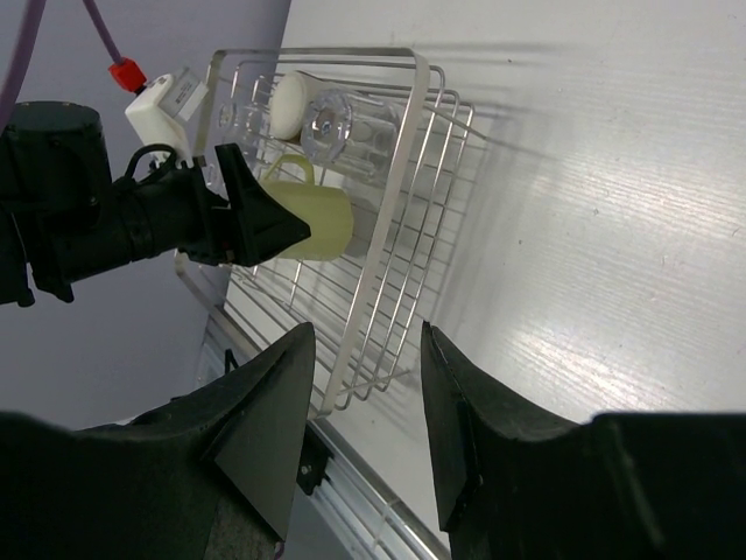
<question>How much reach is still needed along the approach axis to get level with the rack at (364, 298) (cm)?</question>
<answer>13.4 cm.</answer>
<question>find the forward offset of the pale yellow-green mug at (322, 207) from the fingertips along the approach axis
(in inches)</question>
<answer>10.5 in.</answer>
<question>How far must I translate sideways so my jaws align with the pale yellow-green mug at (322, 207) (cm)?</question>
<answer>5.8 cm left.</answer>
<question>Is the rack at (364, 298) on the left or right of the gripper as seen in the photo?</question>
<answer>Left.</answer>
